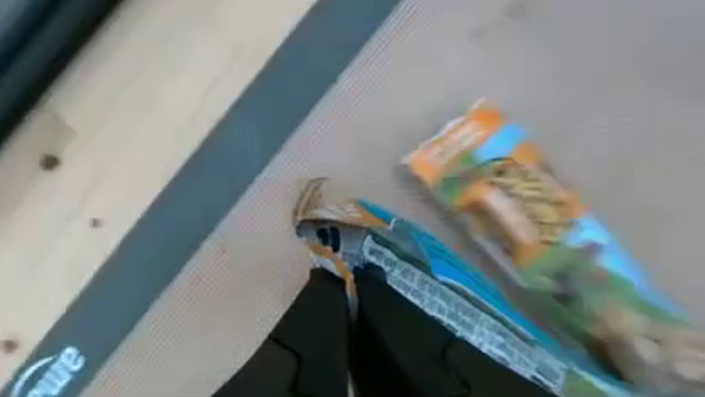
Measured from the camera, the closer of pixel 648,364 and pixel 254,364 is pixel 254,364.
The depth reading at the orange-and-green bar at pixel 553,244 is 186 millimetres.
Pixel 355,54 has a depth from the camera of 207 millimetres.
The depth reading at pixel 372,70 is 207 millimetres.
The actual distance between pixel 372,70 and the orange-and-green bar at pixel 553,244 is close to 88 millimetres.
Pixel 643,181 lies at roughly 211 millimetres from the camera.
